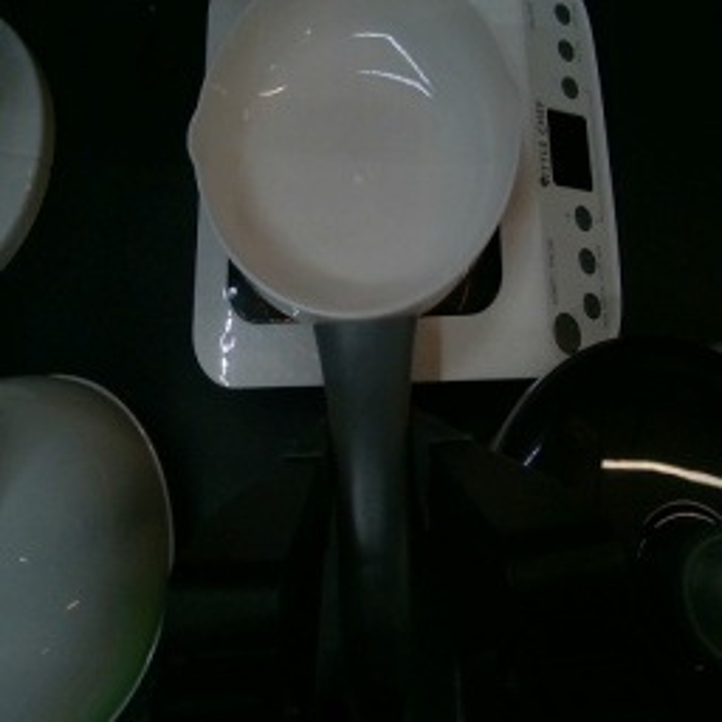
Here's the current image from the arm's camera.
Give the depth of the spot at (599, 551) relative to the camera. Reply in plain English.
From the lens, the spot at (599, 551) is about 72 mm away.
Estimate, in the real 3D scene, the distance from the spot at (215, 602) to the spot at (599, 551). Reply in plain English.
The spot at (215, 602) and the spot at (599, 551) sit about 63 mm from each other.
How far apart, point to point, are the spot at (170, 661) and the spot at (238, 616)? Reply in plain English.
The spot at (170, 661) and the spot at (238, 616) are 12 mm apart.
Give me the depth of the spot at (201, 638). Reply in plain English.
The depth of the spot at (201, 638) is 69 mm.
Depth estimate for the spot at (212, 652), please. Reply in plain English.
The camera sees the spot at (212, 652) at a depth of 69 mm.
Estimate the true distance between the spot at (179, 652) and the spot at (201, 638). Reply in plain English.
The spot at (179, 652) and the spot at (201, 638) sit about 4 mm from each other.
